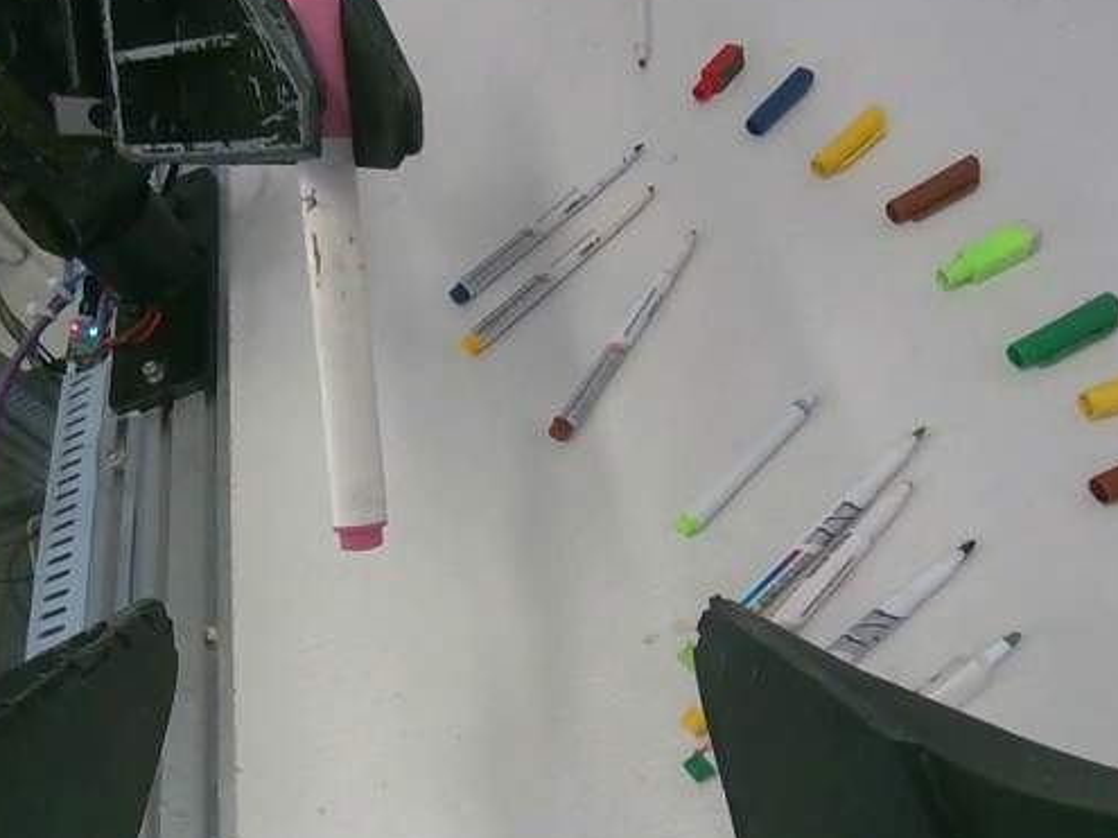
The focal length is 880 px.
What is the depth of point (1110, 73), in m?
0.40
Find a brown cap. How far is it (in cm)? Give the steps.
Position in the image: (956, 179)
Endpoints: (890, 220), (980, 167)
Apparent size = √((980 − 890)² + (220 − 167)²) = 104 px
Physical size ≈ 4.4 cm
Depth = focal length × physical size / apparent size = 880 × 4.4 / 104 = 37.2 cm
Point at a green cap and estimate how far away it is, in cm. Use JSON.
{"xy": [1092, 321], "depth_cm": 33.9}
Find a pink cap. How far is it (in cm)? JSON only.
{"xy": [315, 1], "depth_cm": 18.1}
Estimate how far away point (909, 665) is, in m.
0.31
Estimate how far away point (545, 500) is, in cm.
39.6
